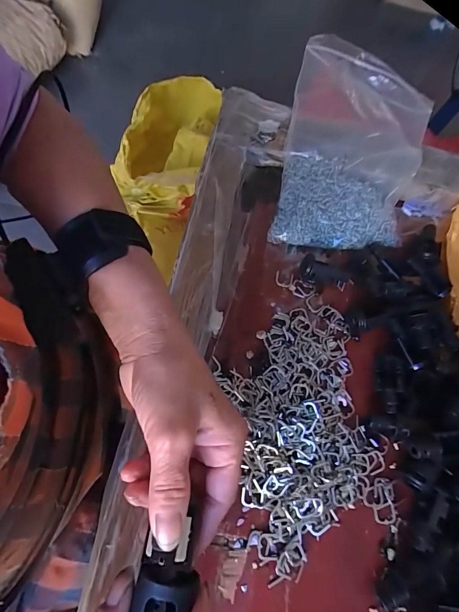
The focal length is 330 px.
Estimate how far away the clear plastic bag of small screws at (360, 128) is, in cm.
36.7
